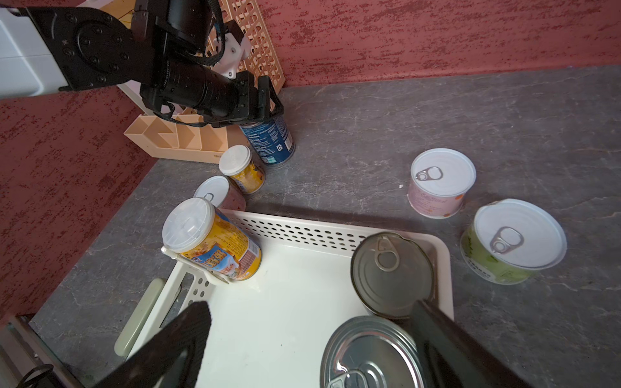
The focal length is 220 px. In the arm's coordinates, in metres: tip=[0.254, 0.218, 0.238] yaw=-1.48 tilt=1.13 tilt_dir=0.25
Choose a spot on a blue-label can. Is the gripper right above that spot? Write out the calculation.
Blue-label can: pixel (373, 356)
Spot straight below the gripper: (350, 339)
Gap right in the image ~ 0.016 m
Gap up in the image ~ -0.012 m
Image right, in the arm's axes = (cos(yaw), sin(yaw)) = (cos(-1.48), sin(-1.48)) = (0.091, -0.996)
Image up, in the arm's axes = (-sin(yaw), cos(yaw)) = (0.996, 0.091)
Move = gap right * image right + gap up * image up = 0.016 * (0.091, -0.996) + (-0.012) * (0.996, 0.091) = (-0.010, -0.017) m
Goal = tip + move = (0.254, 0.218) + (-0.010, -0.017) = (0.244, 0.201) m
Length of the move = sqrt((-0.010)**2 + (-0.017)**2) = 0.01972 m
Lined up (within 0.02 m)? 0.01972 < 0.02, so yes
